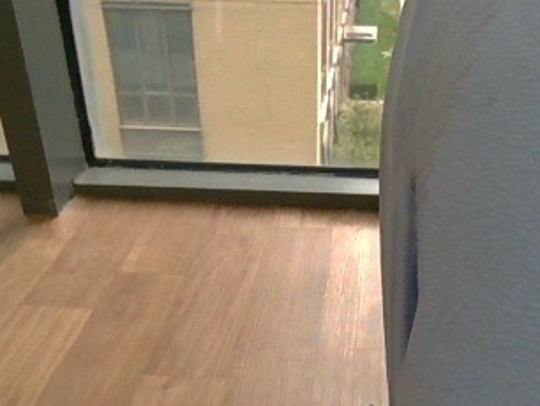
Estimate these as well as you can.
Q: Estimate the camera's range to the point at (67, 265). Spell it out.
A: One hundred sixteen centimetres.
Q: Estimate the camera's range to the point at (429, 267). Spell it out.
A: Eight centimetres.
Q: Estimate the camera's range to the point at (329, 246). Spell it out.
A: One hundred eighteen centimetres.
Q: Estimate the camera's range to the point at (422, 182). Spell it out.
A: Eight centimetres.
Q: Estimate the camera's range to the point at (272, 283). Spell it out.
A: One hundred eight centimetres.
